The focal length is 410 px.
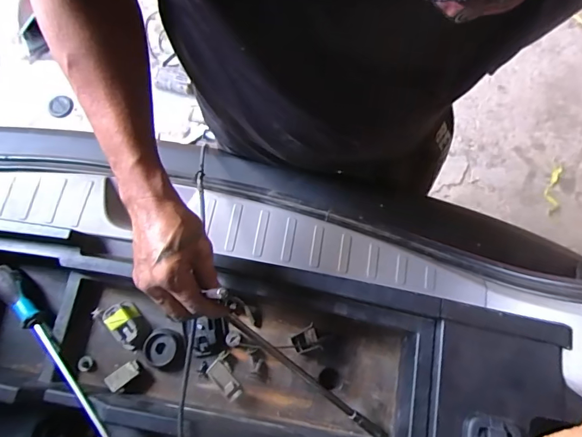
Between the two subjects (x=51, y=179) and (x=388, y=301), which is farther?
(x=51, y=179)

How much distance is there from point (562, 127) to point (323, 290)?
133.9cm

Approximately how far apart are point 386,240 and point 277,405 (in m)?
0.271

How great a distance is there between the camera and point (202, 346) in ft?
1.772

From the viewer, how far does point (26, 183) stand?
620 mm

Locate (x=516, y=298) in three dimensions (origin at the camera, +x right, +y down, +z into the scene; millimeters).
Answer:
(286, 102, 521)

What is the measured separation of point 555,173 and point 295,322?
1.207 meters

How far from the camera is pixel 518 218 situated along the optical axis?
4.319ft

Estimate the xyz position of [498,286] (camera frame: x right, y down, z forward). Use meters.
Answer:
(0.274, 0.090, 0.543)

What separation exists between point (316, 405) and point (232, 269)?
221 mm

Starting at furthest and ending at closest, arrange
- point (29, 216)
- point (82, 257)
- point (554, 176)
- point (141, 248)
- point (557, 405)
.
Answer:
1. point (554, 176)
2. point (29, 216)
3. point (82, 257)
4. point (557, 405)
5. point (141, 248)

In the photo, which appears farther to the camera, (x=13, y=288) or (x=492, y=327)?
(x=13, y=288)

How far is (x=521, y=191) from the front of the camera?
134.1 cm

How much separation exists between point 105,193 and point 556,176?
135.9cm

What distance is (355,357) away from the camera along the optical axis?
54.7 cm

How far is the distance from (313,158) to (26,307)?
432mm

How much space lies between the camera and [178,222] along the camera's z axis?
402 mm

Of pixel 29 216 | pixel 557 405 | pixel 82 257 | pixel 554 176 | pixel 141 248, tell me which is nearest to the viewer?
pixel 141 248

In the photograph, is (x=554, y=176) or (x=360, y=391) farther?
(x=554, y=176)

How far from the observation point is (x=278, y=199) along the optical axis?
0.615 meters

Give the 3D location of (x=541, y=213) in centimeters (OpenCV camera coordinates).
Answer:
(79.8, -1.5, 130.8)

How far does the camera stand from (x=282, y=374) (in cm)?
54.8

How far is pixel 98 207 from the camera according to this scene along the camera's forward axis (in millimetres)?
611
